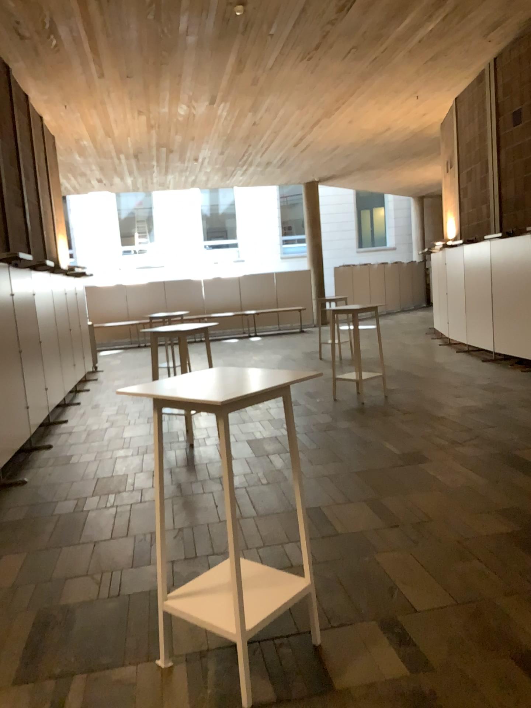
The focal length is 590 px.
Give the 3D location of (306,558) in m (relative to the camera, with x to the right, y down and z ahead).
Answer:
(0.21, 1.03, 2.87)

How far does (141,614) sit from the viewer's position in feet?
9.43

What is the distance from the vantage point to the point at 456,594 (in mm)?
2824

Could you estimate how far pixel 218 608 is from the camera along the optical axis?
7.66 ft

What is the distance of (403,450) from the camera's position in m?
4.95

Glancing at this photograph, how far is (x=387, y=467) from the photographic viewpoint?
4.63 meters

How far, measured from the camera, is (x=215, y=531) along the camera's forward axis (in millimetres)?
3770

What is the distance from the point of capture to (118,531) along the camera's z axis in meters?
3.88

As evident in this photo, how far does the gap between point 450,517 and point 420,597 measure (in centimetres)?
96

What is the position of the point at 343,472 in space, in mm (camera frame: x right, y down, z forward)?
(608, 980, 4586)

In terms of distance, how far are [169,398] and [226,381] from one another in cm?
24

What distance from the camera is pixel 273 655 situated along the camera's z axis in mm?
2473

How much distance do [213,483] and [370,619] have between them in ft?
7.22

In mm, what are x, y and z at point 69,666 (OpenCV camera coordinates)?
(-829, 1361, 2520)

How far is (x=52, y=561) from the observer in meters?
3.52

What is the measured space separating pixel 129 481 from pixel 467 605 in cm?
288
